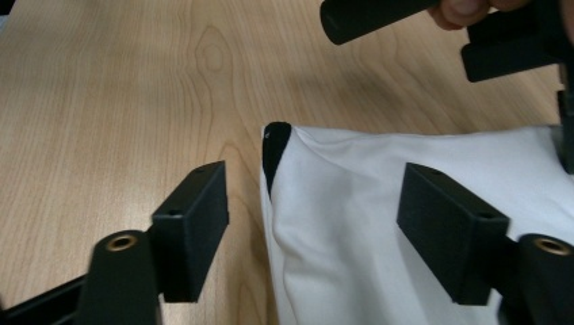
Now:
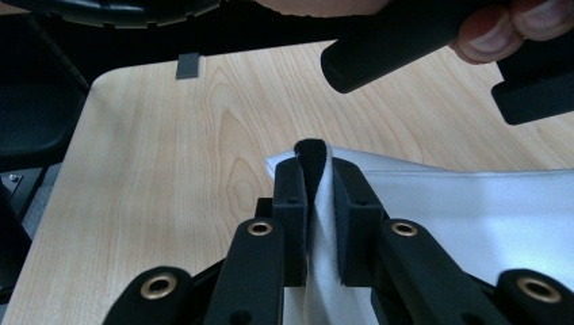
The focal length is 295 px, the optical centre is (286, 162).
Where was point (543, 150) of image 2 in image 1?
hidden
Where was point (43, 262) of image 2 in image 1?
out of view
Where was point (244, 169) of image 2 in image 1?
[215, 37]
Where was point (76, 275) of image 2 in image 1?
[29, 109]
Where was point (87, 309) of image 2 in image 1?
[41, 137]
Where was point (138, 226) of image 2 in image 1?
[98, 74]
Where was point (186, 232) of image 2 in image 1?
[149, 83]
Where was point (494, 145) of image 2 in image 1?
hidden
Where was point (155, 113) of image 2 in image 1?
out of view
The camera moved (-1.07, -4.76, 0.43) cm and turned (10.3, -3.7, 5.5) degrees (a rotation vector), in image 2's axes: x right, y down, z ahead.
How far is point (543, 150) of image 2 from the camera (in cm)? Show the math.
Match in image 1: hidden, so can't triangulate
Depth ≈ 20.9 cm
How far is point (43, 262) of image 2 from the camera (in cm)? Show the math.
Match in image 1: out of view, so can't triangulate
Depth ≈ 16.2 cm
